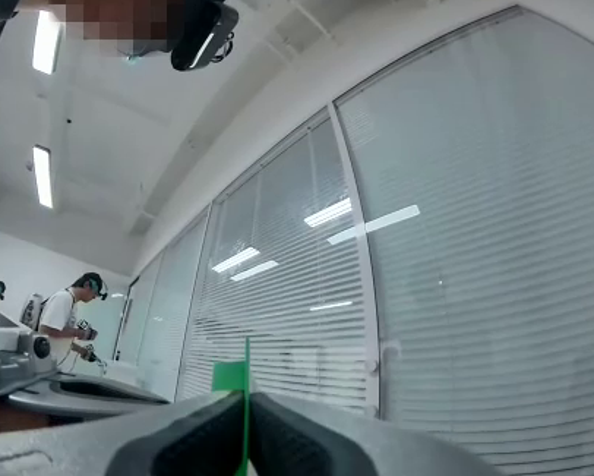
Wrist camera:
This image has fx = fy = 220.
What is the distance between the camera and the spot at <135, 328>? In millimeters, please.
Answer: 2040 millimeters
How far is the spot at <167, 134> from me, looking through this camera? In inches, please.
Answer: 85.6 inches
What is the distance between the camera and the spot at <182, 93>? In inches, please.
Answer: 72.4 inches
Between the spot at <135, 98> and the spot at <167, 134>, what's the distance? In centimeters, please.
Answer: 52.1 centimeters
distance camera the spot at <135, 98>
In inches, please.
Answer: 68.9 inches
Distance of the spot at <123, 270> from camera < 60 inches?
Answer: No
